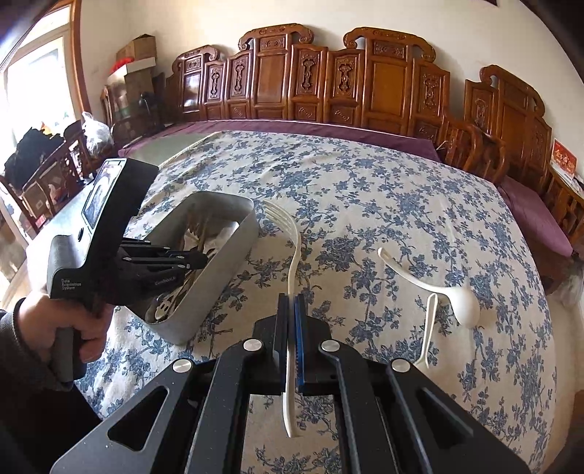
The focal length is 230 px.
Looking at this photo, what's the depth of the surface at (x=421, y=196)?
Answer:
The camera is 394 mm from the surface at (x=421, y=196).
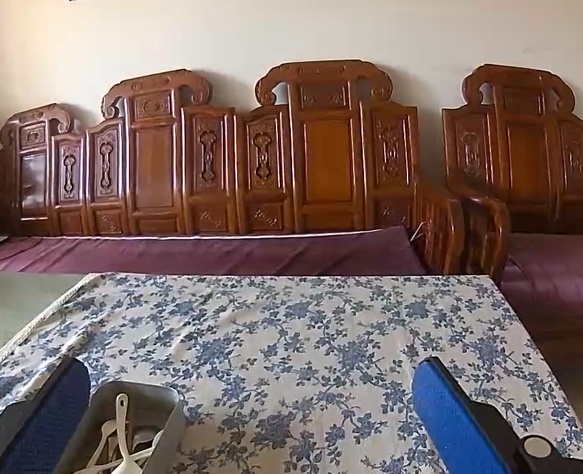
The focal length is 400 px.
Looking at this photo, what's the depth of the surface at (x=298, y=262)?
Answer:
The camera is 1223 mm from the surface at (x=298, y=262).
